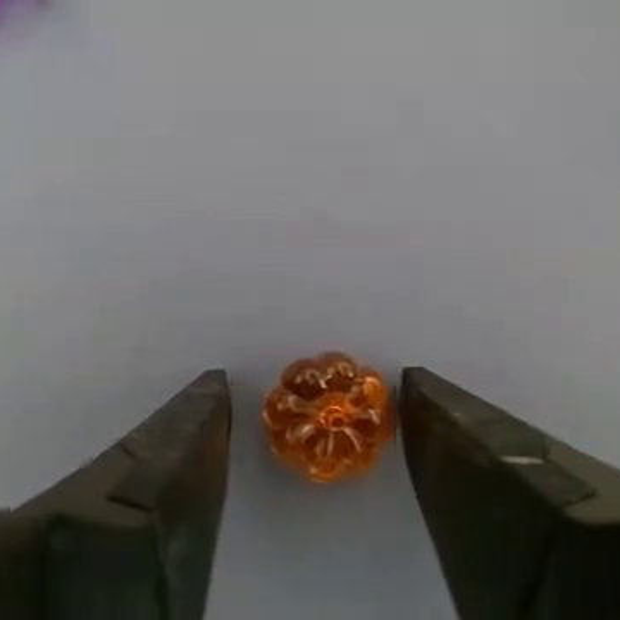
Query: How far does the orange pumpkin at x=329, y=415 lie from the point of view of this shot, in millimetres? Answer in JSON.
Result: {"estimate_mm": 101}
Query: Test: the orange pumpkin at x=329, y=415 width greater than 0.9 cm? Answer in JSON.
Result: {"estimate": true}
